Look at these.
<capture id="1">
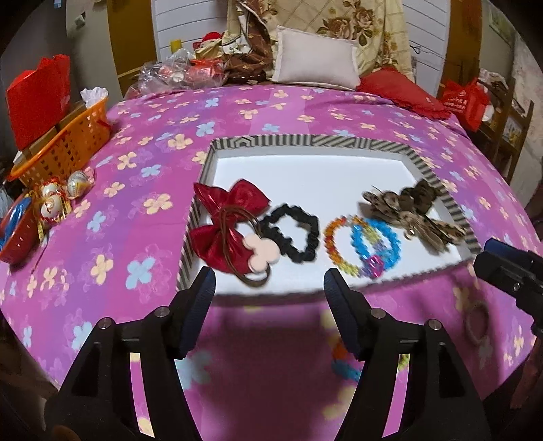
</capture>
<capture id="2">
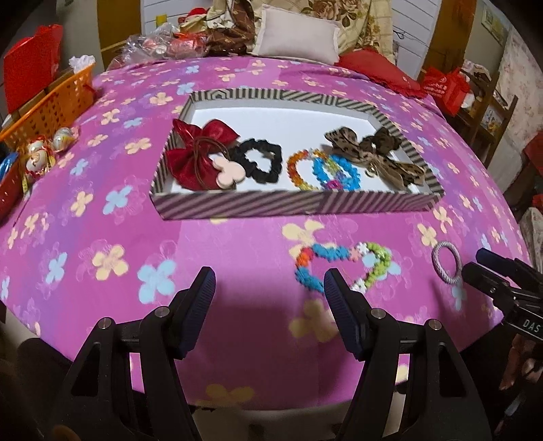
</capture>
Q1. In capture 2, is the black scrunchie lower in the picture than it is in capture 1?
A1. no

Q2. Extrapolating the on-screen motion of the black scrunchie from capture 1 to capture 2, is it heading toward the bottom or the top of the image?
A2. the top

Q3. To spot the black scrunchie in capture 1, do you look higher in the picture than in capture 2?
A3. no

